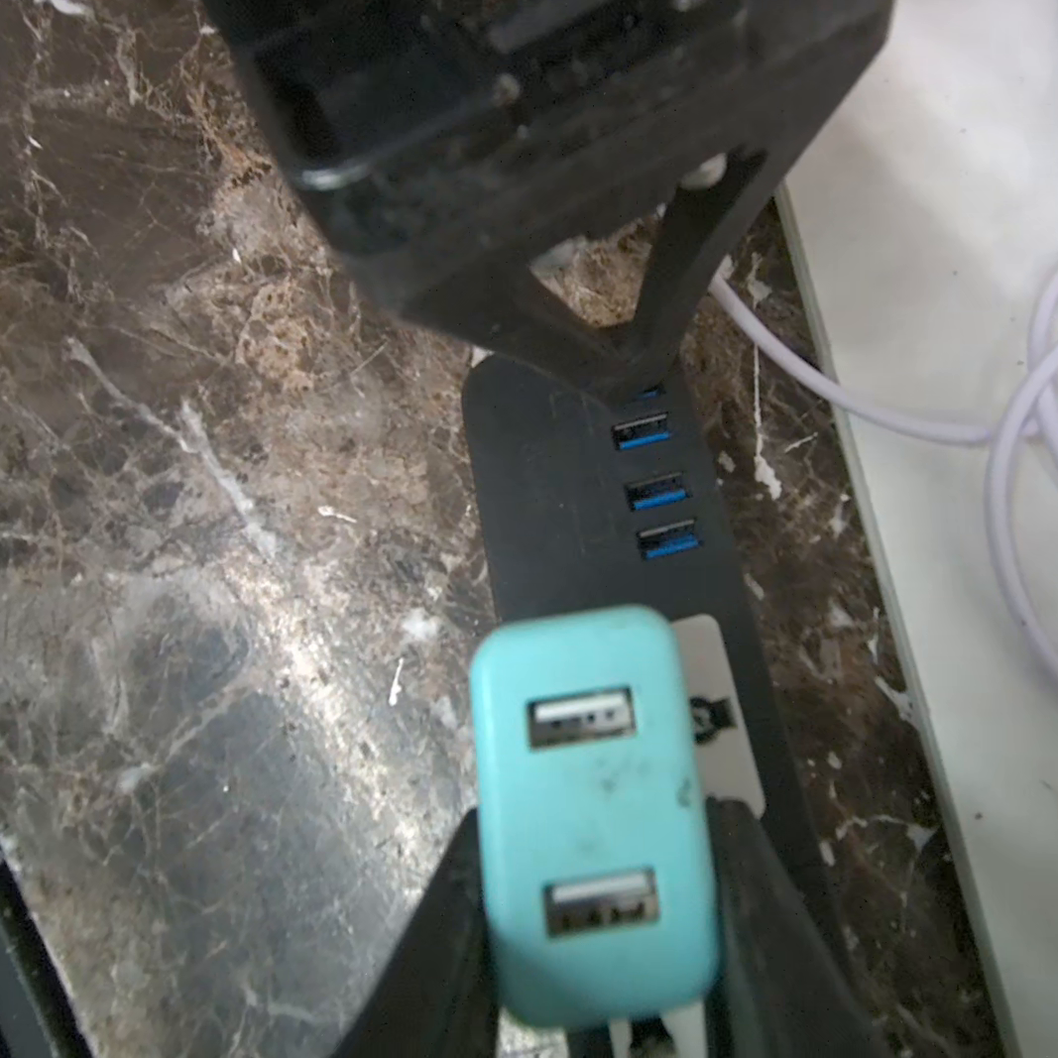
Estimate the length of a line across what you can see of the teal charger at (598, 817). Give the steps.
Actual size ≈ 2.5 cm
Edge pixels: (480, 834), (703, 803)
Apparent size = √((703 - 480)² + (834 - 803)²) = 225 px
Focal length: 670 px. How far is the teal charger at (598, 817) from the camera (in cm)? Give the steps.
Distance from the camera = focal length × actual size / apparent size = 670 × 2.5 / 225 = 7.4 cm
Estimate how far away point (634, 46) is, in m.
0.067
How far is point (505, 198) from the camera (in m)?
0.066
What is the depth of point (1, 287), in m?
0.184
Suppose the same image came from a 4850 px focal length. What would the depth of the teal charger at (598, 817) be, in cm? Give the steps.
Distance from the camera = focal length × actual size / apparent size = 4850 × 2.5 / 225 = 53.9 cm
